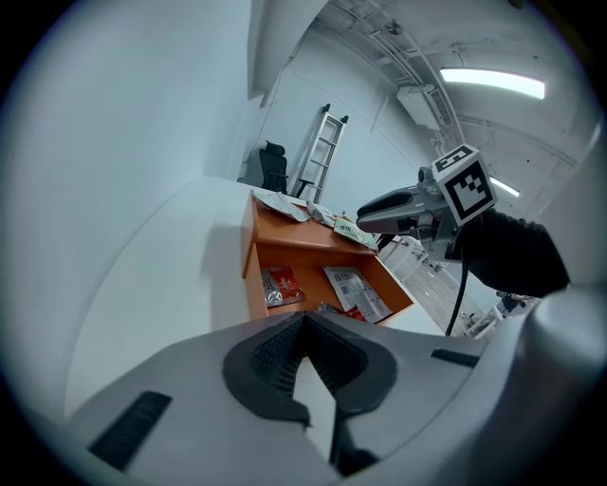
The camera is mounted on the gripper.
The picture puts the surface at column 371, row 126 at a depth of 2.12 metres.
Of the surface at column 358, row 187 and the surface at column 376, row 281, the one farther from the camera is the surface at column 358, row 187.
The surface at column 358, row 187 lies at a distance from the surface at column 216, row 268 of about 3.14 metres.
